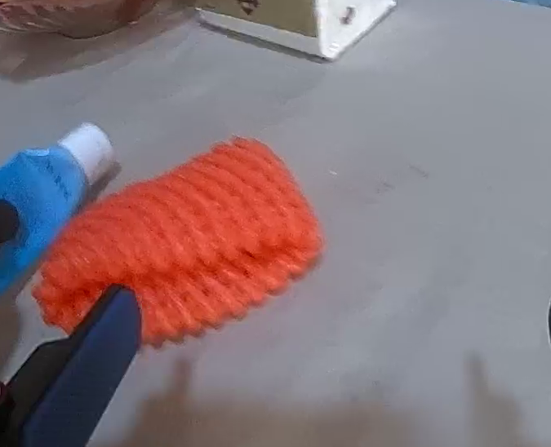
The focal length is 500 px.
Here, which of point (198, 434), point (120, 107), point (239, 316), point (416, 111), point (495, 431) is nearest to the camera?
point (495, 431)

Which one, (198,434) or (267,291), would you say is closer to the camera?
(198,434)

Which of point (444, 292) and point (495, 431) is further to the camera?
point (444, 292)

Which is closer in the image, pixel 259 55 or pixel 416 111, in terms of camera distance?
pixel 416 111

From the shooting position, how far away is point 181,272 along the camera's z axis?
17.9 cm

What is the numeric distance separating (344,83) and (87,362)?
0.757ft

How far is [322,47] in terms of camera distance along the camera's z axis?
0.288m

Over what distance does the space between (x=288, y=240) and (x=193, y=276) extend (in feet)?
0.124

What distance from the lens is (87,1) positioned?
1.019ft

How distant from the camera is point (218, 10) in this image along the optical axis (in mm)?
329

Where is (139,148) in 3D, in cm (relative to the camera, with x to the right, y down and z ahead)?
(-7.8, -4.1, 27.6)

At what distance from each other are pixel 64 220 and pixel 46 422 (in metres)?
0.166

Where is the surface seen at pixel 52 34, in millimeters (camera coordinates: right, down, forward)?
(-215, -167, 413)

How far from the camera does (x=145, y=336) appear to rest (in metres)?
0.187

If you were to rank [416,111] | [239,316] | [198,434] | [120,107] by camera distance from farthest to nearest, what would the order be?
[120,107]
[416,111]
[239,316]
[198,434]

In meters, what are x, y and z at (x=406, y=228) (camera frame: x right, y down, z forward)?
(0.055, 0.003, 0.207)

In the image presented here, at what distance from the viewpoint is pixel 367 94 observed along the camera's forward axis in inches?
10.66

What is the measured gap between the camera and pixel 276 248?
7.27 inches

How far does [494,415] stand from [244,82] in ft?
0.764

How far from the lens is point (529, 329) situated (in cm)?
16.6

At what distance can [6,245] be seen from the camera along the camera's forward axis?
0.661ft

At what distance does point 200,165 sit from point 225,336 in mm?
67

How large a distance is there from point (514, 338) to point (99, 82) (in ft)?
1.002
